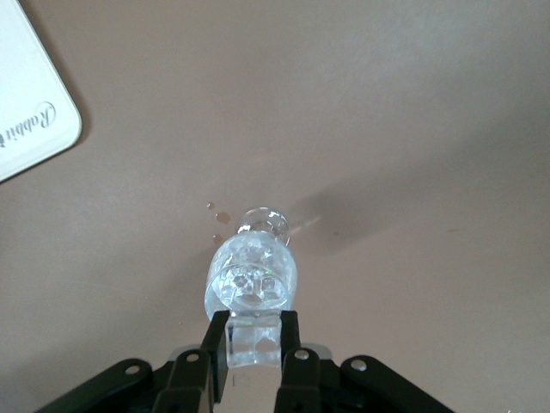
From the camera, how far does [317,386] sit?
0.318 ft

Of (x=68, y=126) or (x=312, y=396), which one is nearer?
(x=312, y=396)

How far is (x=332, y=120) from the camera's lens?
40.4 cm

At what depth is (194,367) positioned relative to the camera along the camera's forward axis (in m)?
0.11

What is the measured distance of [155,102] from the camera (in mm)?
407

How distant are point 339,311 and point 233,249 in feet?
0.88

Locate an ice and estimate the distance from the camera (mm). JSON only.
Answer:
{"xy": [251, 288], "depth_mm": 224}

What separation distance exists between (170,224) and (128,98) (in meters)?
0.16

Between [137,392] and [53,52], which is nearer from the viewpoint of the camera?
[137,392]

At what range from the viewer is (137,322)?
0.46m

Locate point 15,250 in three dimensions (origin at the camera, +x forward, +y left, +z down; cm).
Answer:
(44.9, 35.8, 5.9)

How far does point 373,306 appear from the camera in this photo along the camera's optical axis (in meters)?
0.45

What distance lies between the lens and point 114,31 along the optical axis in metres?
0.39

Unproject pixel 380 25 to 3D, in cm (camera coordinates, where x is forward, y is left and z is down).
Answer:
(38.3, -12.0, -21.2)

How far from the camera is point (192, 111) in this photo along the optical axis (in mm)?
407

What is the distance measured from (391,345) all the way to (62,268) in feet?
1.53

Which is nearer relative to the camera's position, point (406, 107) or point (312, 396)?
point (312, 396)

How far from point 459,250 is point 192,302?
1.186 ft
